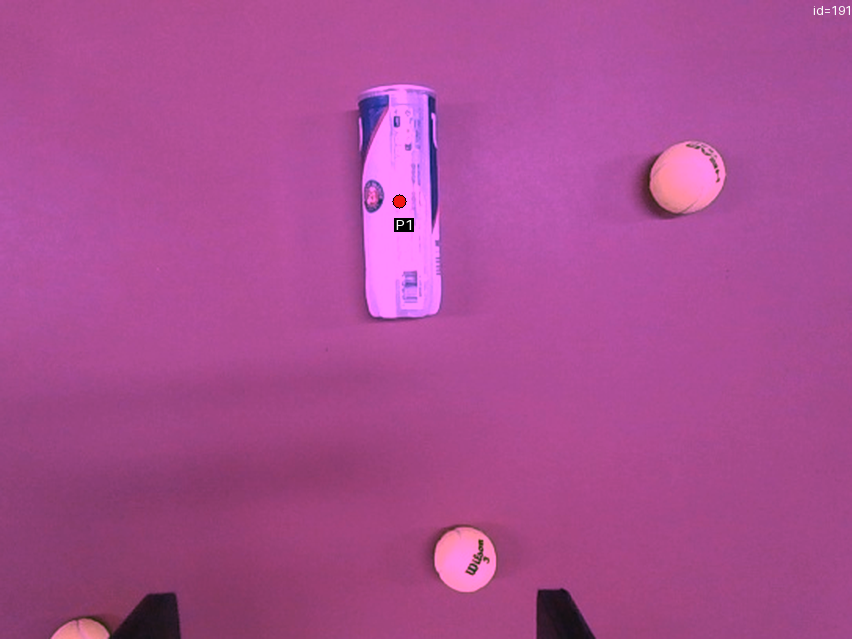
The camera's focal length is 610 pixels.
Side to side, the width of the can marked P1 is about 73mm.
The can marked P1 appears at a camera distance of 563mm.
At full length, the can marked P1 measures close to 210mm.
